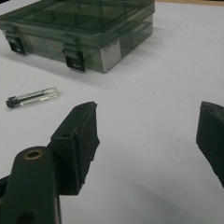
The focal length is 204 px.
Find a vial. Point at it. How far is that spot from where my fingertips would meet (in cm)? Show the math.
Where the fingertips would meet: pixel (147, 123), depth ≈ 11.2 cm
Vial: pixel (32, 97), depth ≈ 21.2 cm
Ahead = object depth - fingertip depth = 21.2 - 11.2 = 10.0 cm
Right of the fingertips ≈ -11.2 cm
Down from the fingertips ≈ -2.1 cm
Total distance = √(ahead² + right² + down²) = √(10.0² + (-11.2)² + (-2.1)²) = 15.2 cm
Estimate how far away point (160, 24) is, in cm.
34.3
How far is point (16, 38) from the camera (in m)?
0.281
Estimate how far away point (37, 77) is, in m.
0.253
